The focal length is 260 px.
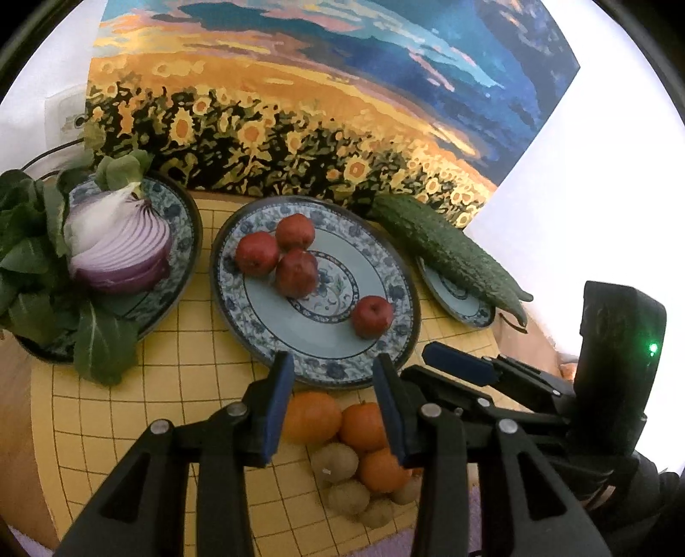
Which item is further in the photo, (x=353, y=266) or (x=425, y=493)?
(x=353, y=266)

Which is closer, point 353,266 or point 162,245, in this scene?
point 162,245

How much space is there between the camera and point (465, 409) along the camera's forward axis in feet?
0.350

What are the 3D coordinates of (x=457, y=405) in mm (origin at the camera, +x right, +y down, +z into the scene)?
(64, 57, 112)

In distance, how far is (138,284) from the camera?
10.9cm

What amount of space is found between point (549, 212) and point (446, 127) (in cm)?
24.8

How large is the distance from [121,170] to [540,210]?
52.3 cm

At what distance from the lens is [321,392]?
0.147 m

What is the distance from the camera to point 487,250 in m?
0.396

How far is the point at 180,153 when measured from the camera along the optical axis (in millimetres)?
179

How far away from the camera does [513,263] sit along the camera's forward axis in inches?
15.03

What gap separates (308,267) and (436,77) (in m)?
0.217

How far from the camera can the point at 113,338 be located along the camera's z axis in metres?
0.098

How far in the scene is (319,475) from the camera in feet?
0.405

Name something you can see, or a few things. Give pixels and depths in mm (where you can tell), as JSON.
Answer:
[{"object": "halved red onion", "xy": [120, 248], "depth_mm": 101}, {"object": "sunflower-field painting", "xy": [299, 107], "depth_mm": 180}, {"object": "wall socket", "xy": [70, 118]}, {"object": "wooden tabletop", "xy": [17, 407]}]

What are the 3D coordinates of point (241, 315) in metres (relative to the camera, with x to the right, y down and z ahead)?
(-0.057, 0.015, 0.160)

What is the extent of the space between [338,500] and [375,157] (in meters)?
0.287

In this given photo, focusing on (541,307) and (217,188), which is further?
(541,307)
